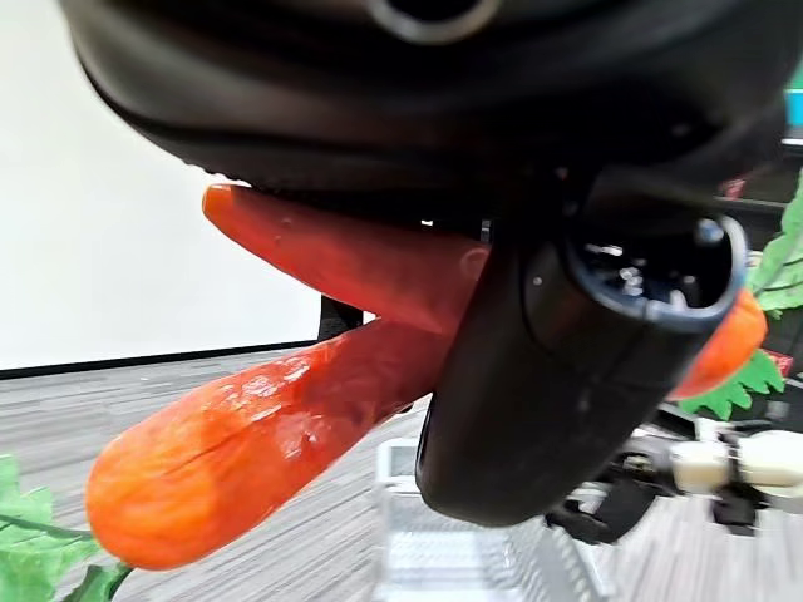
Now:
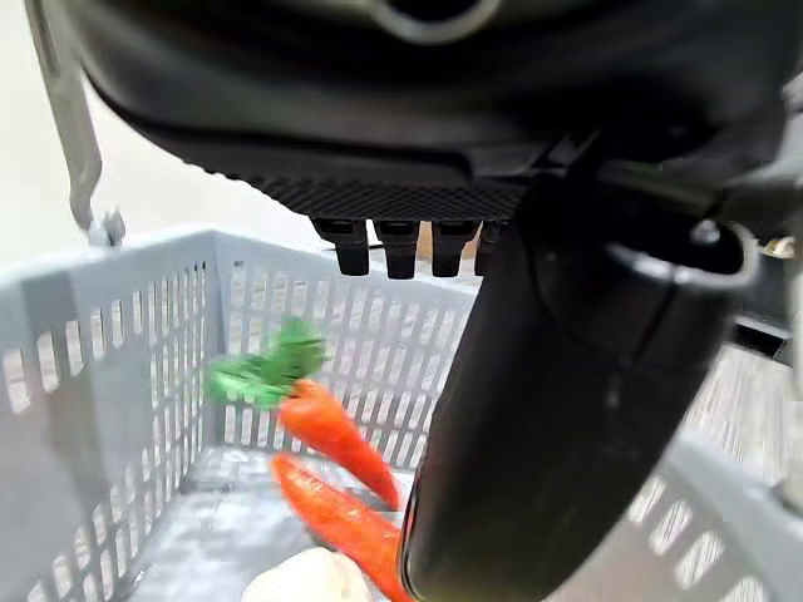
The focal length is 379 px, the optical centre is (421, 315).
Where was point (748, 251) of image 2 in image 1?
on the gripper
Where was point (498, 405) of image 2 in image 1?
on the gripper
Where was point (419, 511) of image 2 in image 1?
on the gripper
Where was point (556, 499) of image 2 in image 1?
on the gripper
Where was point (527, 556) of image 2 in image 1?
on the gripper
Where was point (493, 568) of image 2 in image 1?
on the gripper
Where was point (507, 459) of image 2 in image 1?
on the gripper
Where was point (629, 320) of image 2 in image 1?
on the gripper
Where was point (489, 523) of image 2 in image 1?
on the gripper
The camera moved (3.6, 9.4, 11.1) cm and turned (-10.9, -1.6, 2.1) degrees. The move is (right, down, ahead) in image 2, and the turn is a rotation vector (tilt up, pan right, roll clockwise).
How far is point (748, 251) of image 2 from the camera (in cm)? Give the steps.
Same point in image 1: it moves with the camera, so can't triangulate
Depth ≈ 5.0 cm
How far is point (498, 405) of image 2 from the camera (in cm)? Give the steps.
Same point in image 1: it moves with the camera, so can't triangulate
Depth ≈ 6.2 cm
